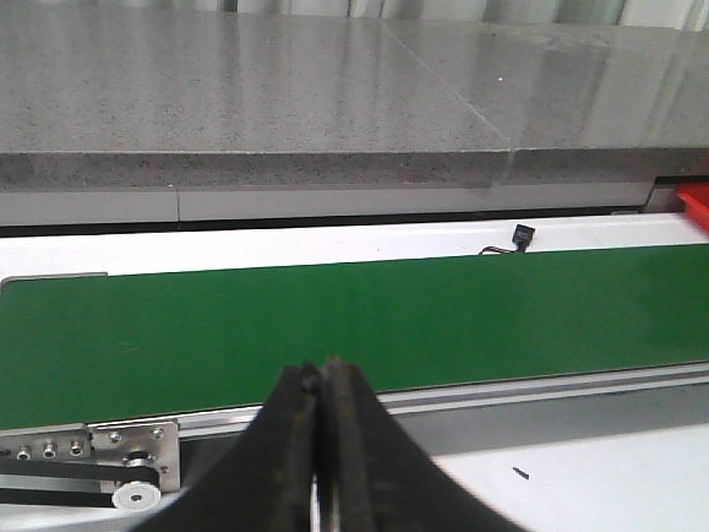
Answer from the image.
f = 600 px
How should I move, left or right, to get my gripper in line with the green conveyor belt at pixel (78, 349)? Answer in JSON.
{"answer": "left"}

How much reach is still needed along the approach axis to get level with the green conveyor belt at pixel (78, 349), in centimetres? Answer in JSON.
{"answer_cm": 27.1}

